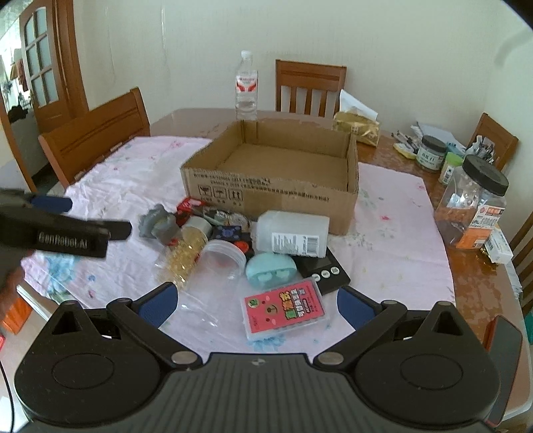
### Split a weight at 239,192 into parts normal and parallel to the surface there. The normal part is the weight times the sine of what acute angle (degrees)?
0°

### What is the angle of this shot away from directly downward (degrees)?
49°

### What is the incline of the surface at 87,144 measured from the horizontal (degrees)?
78°

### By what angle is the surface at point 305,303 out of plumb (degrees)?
83°

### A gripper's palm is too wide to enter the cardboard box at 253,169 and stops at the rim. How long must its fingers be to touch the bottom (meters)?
0.065 metres

